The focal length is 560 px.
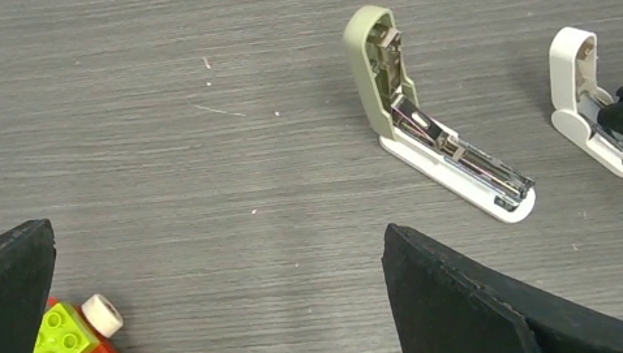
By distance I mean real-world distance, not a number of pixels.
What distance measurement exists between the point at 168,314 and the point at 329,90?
190 mm

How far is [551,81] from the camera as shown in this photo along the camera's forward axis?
37.2cm

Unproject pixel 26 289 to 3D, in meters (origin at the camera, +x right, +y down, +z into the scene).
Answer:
(-0.065, 0.026, 0.121)

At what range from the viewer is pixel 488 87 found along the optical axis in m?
0.41

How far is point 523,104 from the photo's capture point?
40.6 cm

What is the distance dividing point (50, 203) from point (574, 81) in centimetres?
34.9

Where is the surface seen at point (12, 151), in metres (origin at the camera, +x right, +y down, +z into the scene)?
(-0.220, -0.018, 0.387)

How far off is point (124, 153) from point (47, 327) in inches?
5.25

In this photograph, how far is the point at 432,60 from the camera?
1.357 ft

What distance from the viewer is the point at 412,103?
0.36 meters

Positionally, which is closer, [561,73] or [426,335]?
[426,335]

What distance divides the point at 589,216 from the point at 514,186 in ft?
0.19

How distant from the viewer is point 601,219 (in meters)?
0.39

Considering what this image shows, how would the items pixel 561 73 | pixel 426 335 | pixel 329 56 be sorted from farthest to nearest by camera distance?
pixel 329 56 > pixel 561 73 > pixel 426 335

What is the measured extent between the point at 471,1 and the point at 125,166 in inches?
10.92

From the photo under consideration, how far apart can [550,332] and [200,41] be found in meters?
0.37

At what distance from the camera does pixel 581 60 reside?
0.35 m

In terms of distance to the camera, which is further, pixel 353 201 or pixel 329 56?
pixel 329 56

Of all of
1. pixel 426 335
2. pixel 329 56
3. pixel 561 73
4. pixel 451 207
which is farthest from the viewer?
pixel 329 56

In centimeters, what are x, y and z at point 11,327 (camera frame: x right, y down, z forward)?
(-6.4, 3.2, 11.2)

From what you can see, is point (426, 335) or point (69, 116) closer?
point (426, 335)

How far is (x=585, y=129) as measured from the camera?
15.15 inches

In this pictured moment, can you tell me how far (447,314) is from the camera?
4.39 inches
